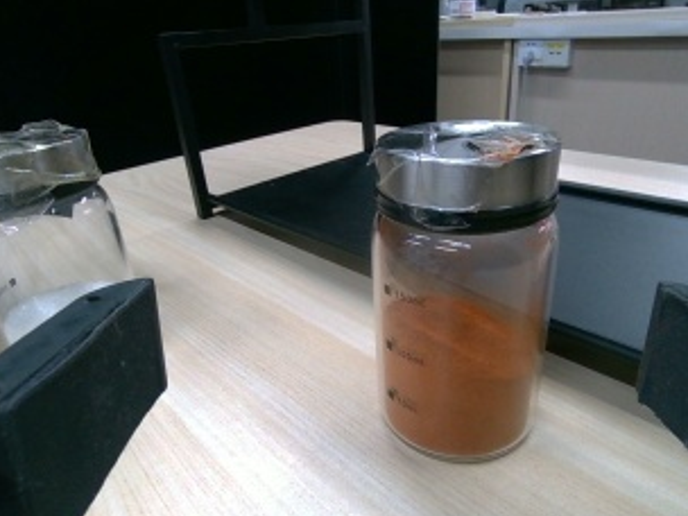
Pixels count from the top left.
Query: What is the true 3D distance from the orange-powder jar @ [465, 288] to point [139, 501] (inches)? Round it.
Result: 6
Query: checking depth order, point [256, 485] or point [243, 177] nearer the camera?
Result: point [256, 485]
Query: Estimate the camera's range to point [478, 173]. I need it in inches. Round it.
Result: 6
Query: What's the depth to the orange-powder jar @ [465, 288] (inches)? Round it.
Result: 6
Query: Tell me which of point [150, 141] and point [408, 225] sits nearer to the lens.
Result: point [408, 225]
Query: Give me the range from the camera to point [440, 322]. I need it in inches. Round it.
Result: 7
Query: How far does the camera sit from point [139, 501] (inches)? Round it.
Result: 7
